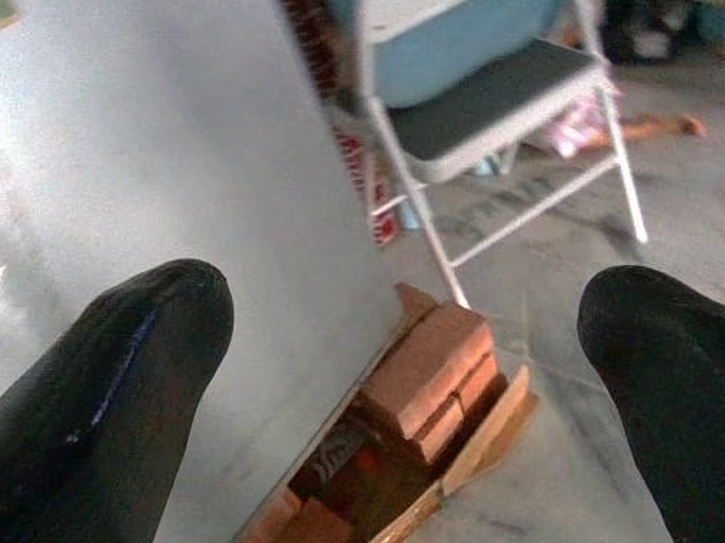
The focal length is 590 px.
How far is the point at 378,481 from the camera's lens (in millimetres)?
929

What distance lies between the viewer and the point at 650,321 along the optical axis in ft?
0.271

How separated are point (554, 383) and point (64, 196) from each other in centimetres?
78.8

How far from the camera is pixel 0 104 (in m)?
0.427

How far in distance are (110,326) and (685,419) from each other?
0.075 metres

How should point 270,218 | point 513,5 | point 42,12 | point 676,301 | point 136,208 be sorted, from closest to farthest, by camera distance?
point 676,301 < point 42,12 < point 136,208 < point 270,218 < point 513,5

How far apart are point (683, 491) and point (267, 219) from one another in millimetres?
583

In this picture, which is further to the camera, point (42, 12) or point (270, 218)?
point (270, 218)

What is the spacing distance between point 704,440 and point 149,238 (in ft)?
1.719

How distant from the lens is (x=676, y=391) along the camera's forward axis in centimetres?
7.8

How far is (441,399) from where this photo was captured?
85.0 centimetres

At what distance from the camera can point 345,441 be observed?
3.256ft

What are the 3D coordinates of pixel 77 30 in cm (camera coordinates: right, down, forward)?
(-22.3, -18.8, 45.5)

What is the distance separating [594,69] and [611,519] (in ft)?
2.232

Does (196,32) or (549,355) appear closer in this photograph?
(196,32)

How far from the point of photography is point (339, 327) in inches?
30.44

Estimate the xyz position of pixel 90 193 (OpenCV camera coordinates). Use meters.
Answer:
(-0.228, -0.065, 0.490)

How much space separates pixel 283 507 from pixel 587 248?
75.2 cm

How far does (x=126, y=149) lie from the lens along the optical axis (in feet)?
1.654

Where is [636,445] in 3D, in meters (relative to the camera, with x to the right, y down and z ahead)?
(0.043, 0.027, 0.091)

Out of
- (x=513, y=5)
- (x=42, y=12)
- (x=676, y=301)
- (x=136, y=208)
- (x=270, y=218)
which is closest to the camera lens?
(x=676, y=301)

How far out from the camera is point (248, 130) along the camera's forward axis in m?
0.595

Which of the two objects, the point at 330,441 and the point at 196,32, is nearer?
the point at 196,32
